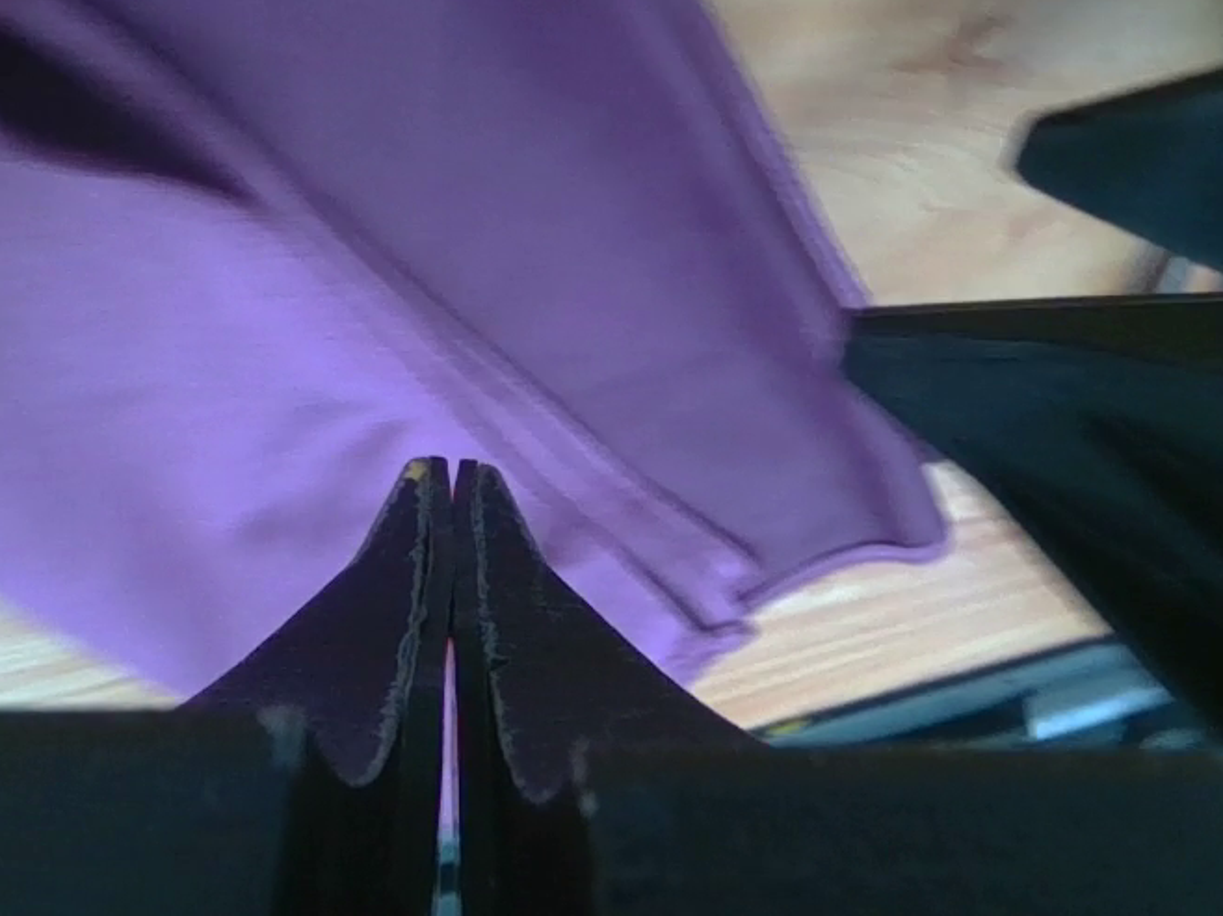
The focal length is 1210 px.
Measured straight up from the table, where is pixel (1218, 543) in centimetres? 10.0
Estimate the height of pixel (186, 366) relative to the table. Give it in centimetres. 0.0
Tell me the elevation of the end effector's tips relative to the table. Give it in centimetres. 6.7
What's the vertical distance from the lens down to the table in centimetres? 16.9
